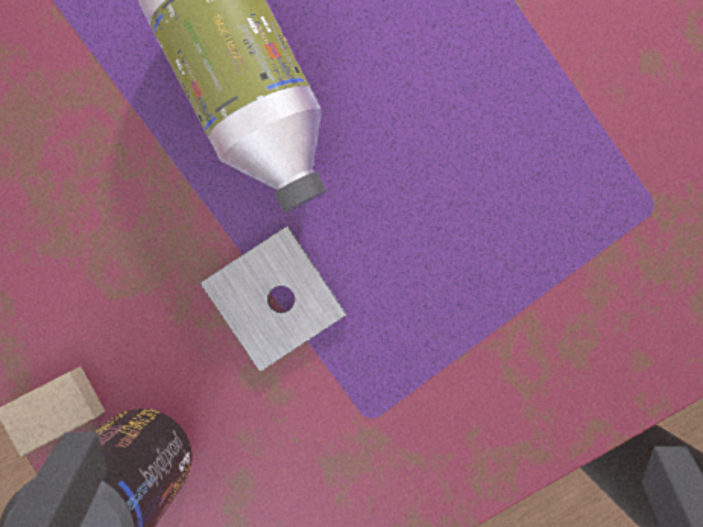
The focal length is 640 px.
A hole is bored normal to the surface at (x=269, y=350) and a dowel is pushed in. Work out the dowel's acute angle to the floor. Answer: ~90 degrees
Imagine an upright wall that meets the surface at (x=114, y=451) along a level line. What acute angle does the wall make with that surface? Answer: ~0 degrees
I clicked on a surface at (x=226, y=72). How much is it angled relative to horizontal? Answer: ~8 degrees
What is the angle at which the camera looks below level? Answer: ~88 degrees
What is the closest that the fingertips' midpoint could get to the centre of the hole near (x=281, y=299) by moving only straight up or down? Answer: ~0.05 meters
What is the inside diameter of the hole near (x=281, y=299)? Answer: ~0.02 meters
